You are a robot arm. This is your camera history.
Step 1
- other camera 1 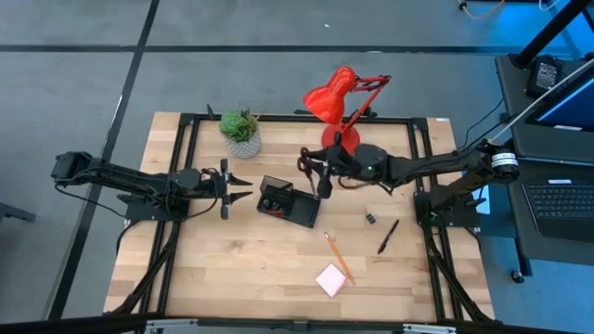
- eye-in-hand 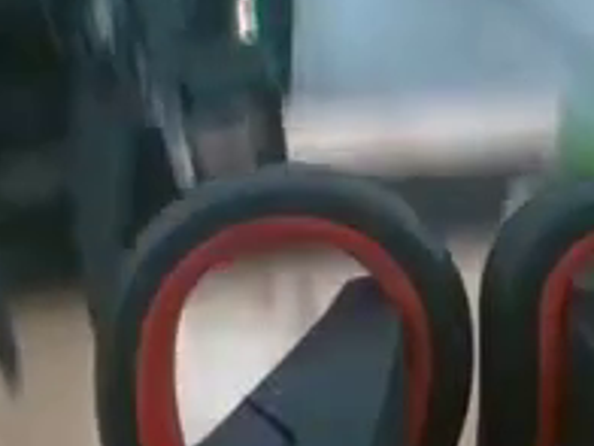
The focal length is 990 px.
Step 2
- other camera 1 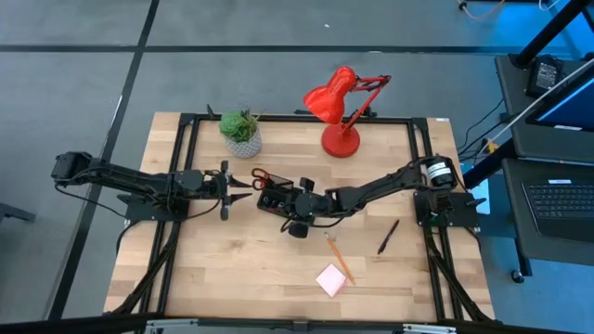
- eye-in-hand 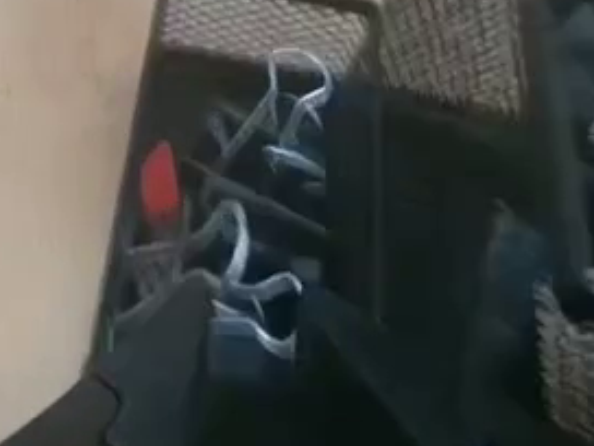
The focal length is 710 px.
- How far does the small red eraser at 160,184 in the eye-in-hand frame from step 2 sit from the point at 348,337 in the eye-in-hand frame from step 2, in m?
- about 0.091 m
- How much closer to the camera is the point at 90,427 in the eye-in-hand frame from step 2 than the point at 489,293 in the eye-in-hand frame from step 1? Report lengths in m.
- 0.041 m
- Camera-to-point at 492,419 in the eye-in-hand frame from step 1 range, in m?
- about 0.100 m
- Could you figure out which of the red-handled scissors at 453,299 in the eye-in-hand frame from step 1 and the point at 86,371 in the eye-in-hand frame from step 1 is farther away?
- the point at 86,371 in the eye-in-hand frame from step 1
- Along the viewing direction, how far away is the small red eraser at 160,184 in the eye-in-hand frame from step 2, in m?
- about 0.167 m
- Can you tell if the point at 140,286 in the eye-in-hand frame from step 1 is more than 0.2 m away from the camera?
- no
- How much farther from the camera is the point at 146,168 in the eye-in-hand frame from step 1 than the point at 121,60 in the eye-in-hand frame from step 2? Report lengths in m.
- 0.136 m
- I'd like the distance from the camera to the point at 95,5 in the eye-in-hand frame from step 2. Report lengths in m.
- about 0.204 m
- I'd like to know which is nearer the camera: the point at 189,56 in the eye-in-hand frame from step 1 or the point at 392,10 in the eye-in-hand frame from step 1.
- the point at 189,56 in the eye-in-hand frame from step 1
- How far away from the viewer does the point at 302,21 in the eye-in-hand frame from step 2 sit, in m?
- about 0.185 m
